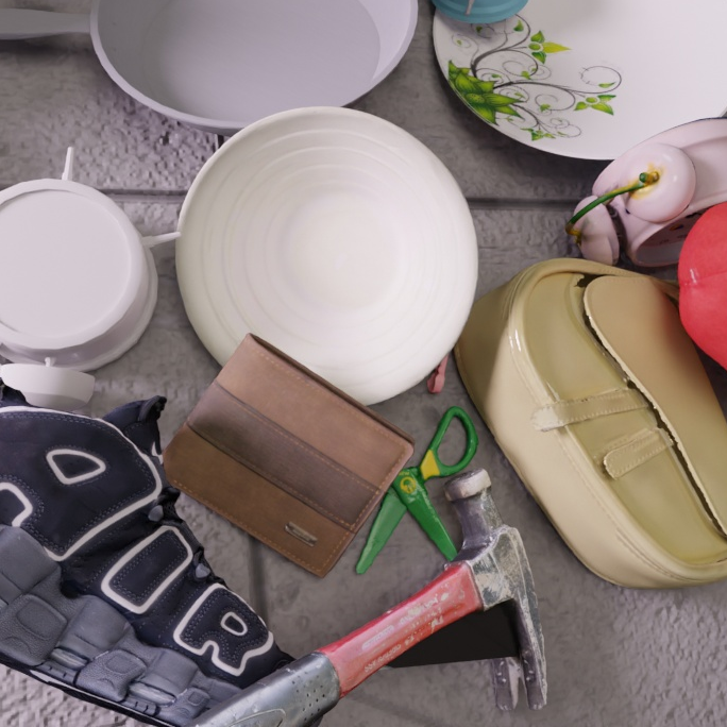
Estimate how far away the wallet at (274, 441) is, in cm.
56.4
